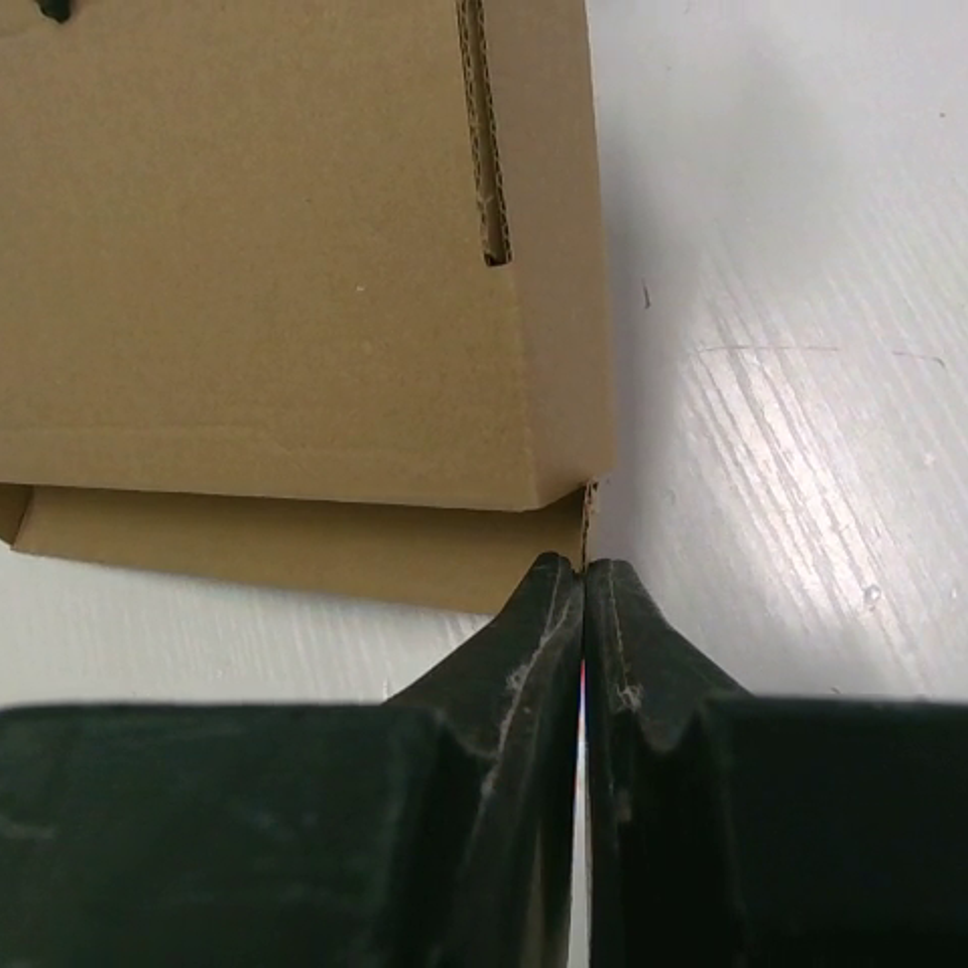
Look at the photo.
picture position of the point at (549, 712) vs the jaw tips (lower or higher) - Lower.
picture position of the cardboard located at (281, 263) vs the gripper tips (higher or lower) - Higher.
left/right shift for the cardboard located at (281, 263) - Left by 5.8 cm.
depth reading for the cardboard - 15.0 cm.
